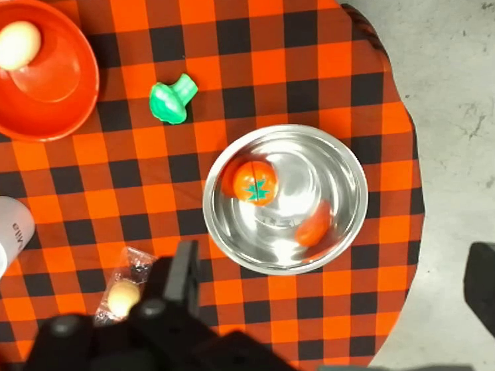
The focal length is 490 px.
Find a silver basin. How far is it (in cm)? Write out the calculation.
Position in the image: (300, 164)
Edge pixels: (202, 199), (367, 199)
Size in the image = 367 - 202 = 165 px
Physical size ≈ 20.0 cm
Distance from the camera = focal length * physical size / size in the image = 490 * 20.0 / 165 = 59.4 cm
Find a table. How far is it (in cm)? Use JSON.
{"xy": [133, 189], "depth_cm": 66.8}
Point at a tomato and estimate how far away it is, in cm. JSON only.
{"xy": [255, 182], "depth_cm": 62.0}
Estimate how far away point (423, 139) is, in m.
1.421
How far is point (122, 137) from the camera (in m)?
0.639
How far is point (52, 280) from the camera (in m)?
0.727
